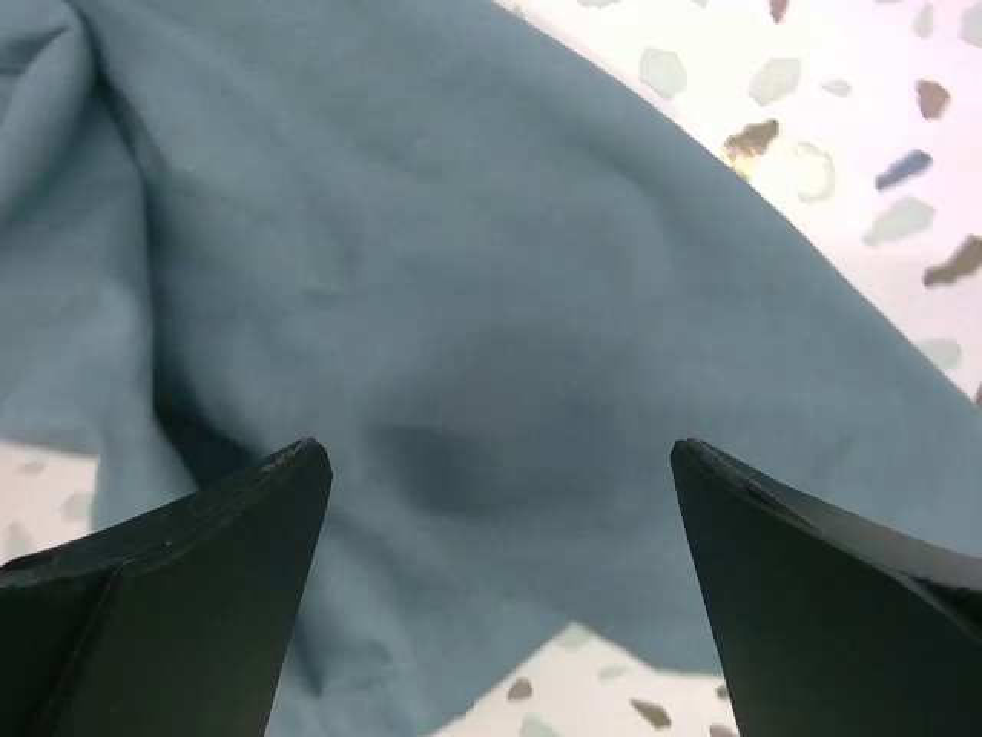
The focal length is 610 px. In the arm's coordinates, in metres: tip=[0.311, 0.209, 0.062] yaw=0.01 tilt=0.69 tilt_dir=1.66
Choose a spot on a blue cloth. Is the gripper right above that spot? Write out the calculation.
Blue cloth: pixel (384, 229)
Spot straight below the gripper: (509, 403)
Offset right in the picture ≈ -0.038 m
Offset up in the picture ≈ 0.056 m
Picture right, in the arm's axes = (cos(yaw), sin(yaw)) = (cos(0.01), sin(0.01)) = (1.000, 0.010)
Picture up, in the arm's axes = (-sin(yaw), cos(yaw)) = (-0.010, 1.000)
Move = offset right * picture right + offset up * picture up = -0.038 * (1.000, 0.010) + 0.056 * (-0.010, 1.000) = (-0.039, 0.056) m
Target = tip + move = (0.311, 0.209) + (-0.039, 0.056) = (0.272, 0.265) m
Distance to move = sqrt((-0.039)^2 + 0.056^2) = 0.068 m
Lined up (within 0.02 m)? 0.068 >= 0.02, so no
